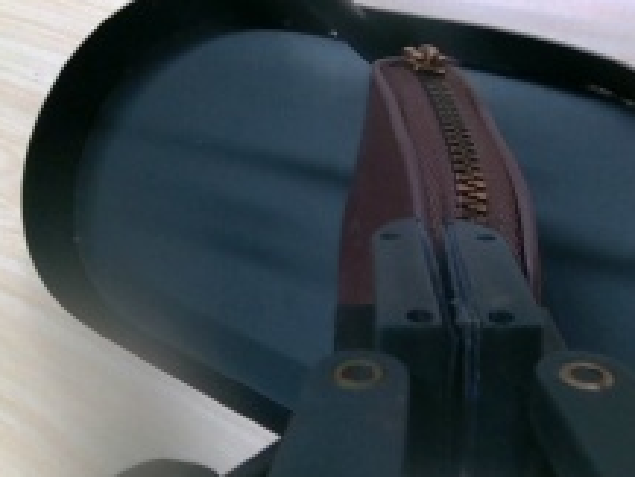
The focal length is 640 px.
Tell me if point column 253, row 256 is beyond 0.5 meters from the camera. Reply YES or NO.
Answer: NO
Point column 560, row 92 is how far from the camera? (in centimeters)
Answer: The camera is 21.9 centimeters from point column 560, row 92.
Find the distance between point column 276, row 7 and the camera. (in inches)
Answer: Maybe 10.8 inches.
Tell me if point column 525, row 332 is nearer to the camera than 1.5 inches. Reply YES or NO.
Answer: NO
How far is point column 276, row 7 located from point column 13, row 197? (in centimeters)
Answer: Somewhere around 17.7 centimeters.
